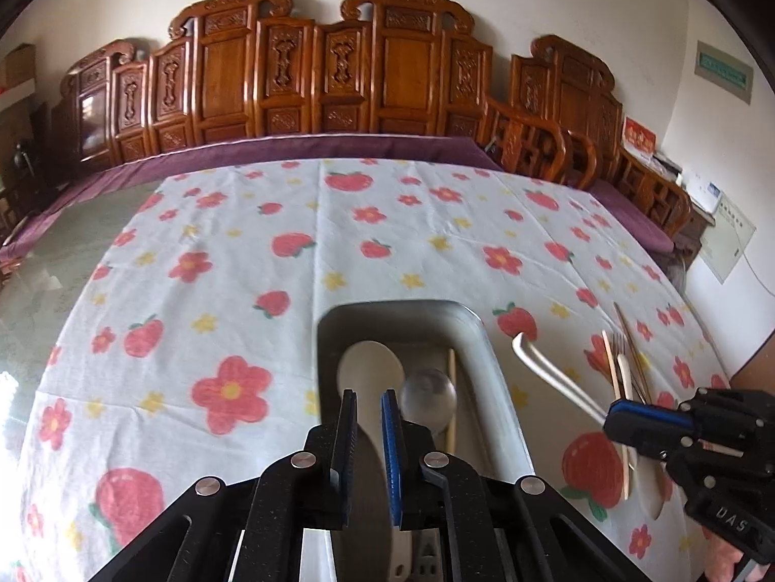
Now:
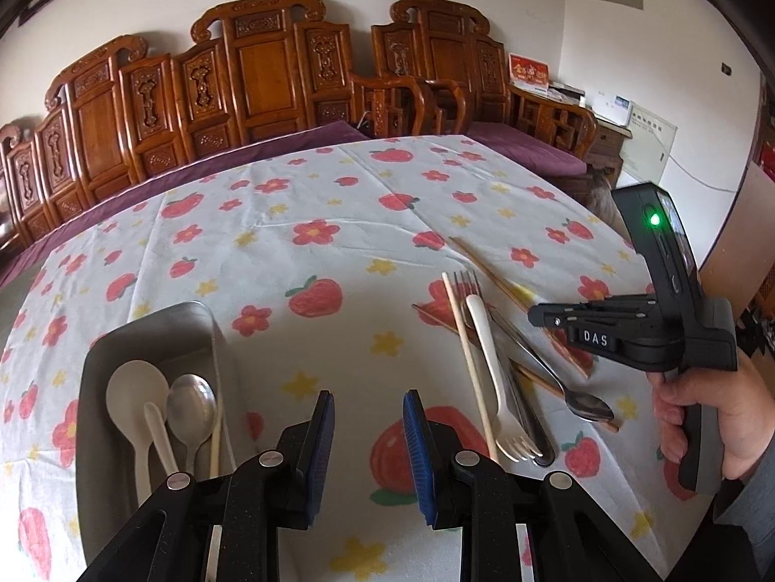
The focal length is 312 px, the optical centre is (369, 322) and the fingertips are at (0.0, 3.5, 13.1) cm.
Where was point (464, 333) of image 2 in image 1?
[617, 384]
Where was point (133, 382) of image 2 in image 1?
[371, 362]
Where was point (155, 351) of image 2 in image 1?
[378, 332]
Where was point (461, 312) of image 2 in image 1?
[614, 366]
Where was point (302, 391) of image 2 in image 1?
[519, 402]
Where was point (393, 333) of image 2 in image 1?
[573, 370]
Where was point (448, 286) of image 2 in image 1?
[607, 342]
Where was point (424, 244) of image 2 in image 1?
[584, 299]
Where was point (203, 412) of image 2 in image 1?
[451, 406]
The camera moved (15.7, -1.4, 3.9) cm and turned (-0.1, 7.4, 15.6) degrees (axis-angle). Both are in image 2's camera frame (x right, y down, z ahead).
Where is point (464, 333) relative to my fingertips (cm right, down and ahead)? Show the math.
Match in image 1: (617, 384)
Lens distortion: too large to triangulate
Depth ≈ 23.8 cm
Right of the camera ≈ 7.5 cm
Down from the camera ≈ 0.9 cm
From the fingertips = (right, down, depth) - fingertips = (7.5, 0.9, 23.8) - (0.0, 3.5, 13.1) = (7.5, -2.6, 10.7) cm
Is that point where the fingertips would close? no
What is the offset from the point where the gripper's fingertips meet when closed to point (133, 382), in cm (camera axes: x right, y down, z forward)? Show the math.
Match in image 1: (371, 362)
Lens distortion: too large to triangulate
Depth ≈ 18.1 cm
Right of the camera ≈ -17.6 cm
Down from the camera ≈ 4.5 cm
From the fingertips = (right, down, depth) - fingertips = (-17.6, 4.5, 18.1) - (0.0, 3.5, 13.1) = (-17.6, 1.0, 5.0) cm
Is that point where the fingertips would close? no
